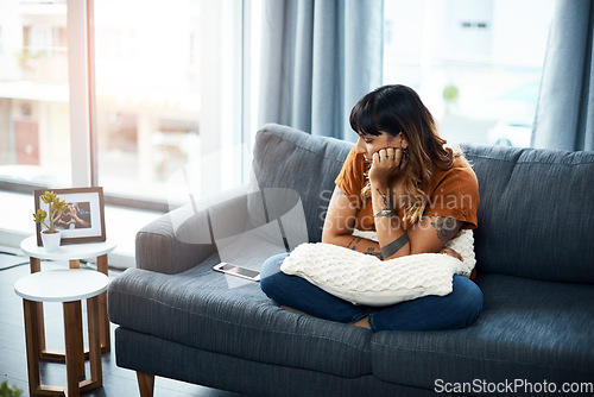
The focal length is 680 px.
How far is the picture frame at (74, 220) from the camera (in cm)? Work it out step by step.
Endpoints: (34, 213), (104, 213)
Physical span: about 25.7 cm
Span in the image = 104 - 34 = 70 px
Distance from the camera = focal length * physical span / span in the image = 680 * 25.7 / 70 = 249.7 cm
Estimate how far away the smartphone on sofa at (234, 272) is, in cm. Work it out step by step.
Endpoints: (214, 265), (260, 277)
Physical span: about 16.3 cm
Span in the image = sqrt((260 - 214)^2 + (277 - 265)^2) = 48 px
Distance from the camera = focal length * physical span / span in the image = 680 * 16.3 / 48 = 230.9 cm
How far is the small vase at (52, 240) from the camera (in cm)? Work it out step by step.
Endpoints: (50, 231), (50, 250)
Physical span: about 6.7 cm
Span in the image = 250 - 231 = 19 px
Distance from the camera = focal length * physical span / span in the image = 680 * 6.7 / 19 = 239.8 cm
